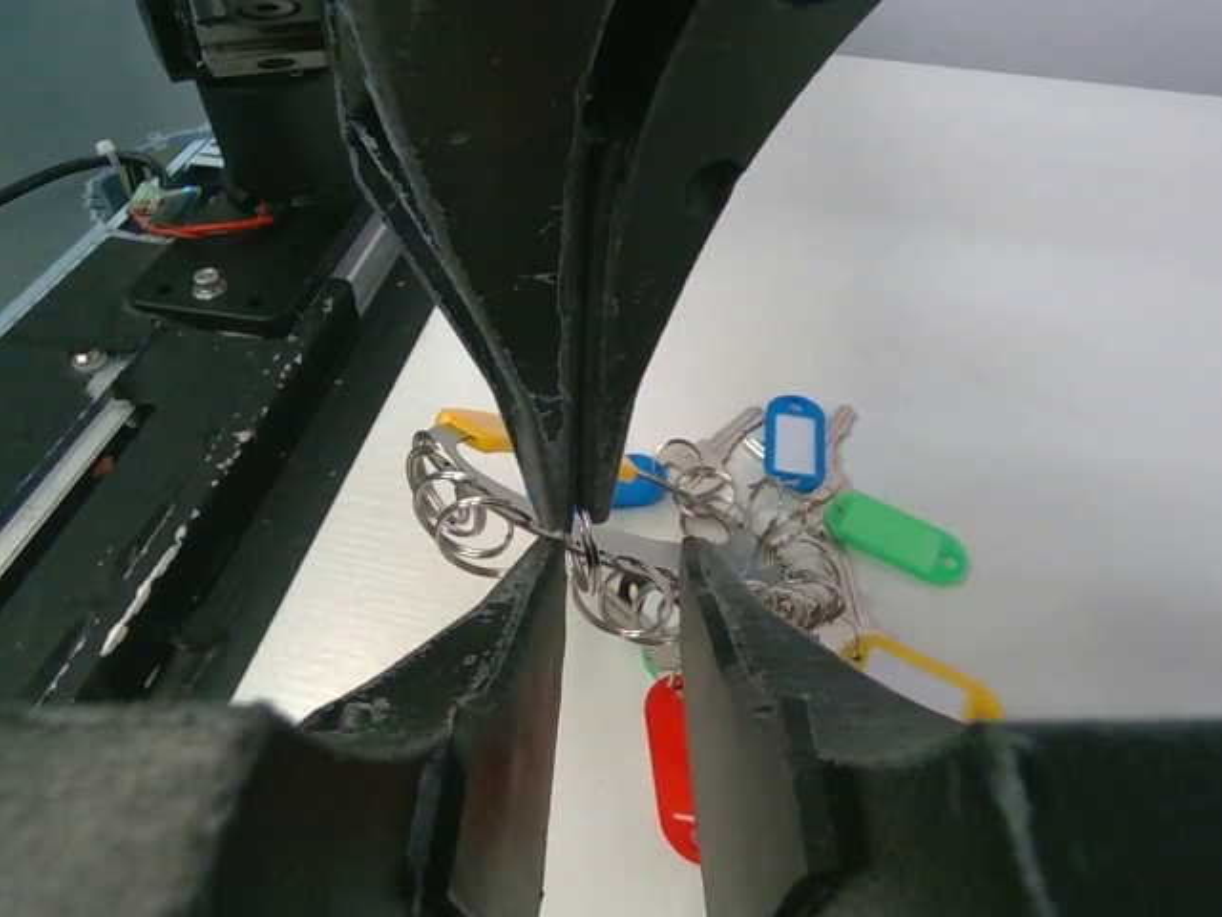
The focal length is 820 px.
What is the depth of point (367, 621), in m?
0.25
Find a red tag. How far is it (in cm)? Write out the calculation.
Position in the image: (667, 705)
Edges: (661, 678), (679, 853)
Apparent size = √((679 - 661)² + (853 - 678)²) = 176 px
Actual size ≈ 4.5 cm
Distance from the camera = focal length · actual size / apparent size = 820 · 4.5 / 176 = 21.0 cm
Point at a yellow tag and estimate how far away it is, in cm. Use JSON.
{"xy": [936, 679], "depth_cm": 24.5}
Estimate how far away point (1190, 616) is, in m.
0.26
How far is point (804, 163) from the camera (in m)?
0.44
